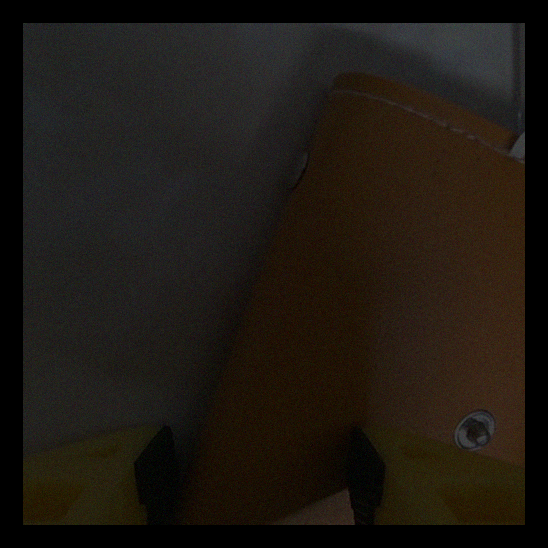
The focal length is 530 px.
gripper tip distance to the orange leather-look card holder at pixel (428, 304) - 4 cm
